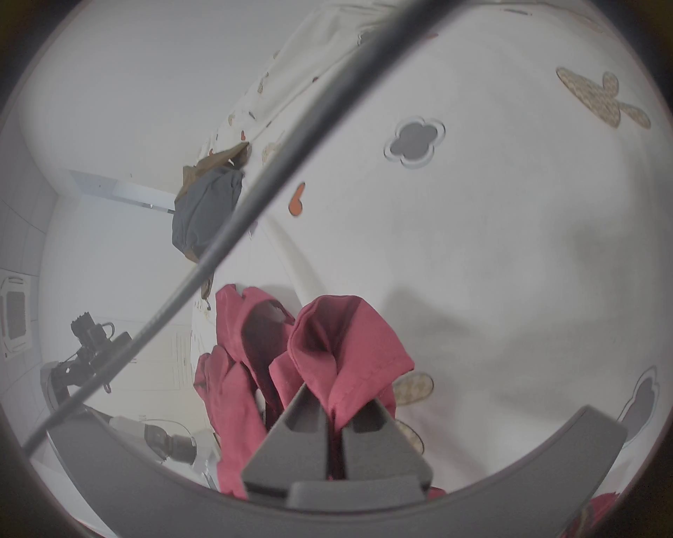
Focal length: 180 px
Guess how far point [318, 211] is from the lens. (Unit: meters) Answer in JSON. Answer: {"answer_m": 0.173}
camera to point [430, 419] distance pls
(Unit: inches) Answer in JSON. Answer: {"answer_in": 3.0}
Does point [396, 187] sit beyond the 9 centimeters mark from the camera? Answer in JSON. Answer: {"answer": true}
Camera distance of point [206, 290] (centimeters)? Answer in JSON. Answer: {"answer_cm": 50.4}
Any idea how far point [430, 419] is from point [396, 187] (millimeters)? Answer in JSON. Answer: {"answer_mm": 147}
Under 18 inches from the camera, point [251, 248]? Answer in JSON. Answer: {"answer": true}
